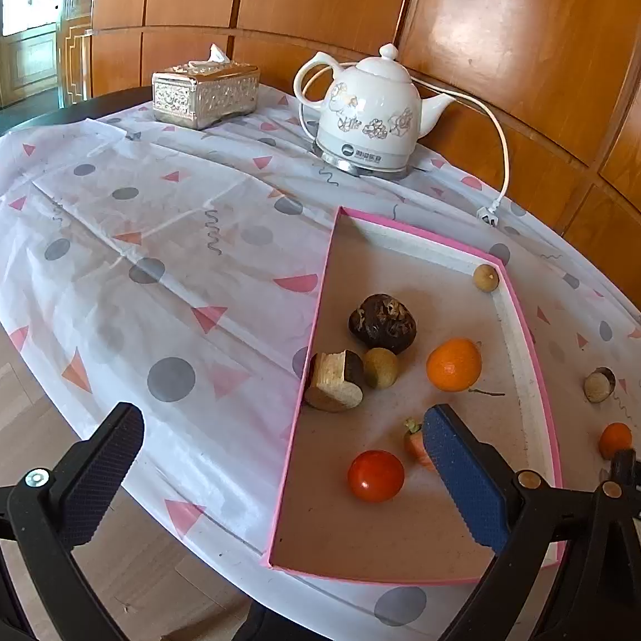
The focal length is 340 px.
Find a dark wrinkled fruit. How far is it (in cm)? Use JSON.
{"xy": [383, 323], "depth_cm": 22.5}
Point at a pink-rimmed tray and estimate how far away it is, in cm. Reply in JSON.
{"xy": [530, 391], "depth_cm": 21.2}
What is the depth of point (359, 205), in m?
0.372
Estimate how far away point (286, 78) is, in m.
0.593
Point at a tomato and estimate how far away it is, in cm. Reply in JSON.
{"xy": [375, 476], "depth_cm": 15.4}
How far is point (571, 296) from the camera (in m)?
0.338
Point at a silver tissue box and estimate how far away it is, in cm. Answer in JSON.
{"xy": [205, 92], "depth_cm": 45.5}
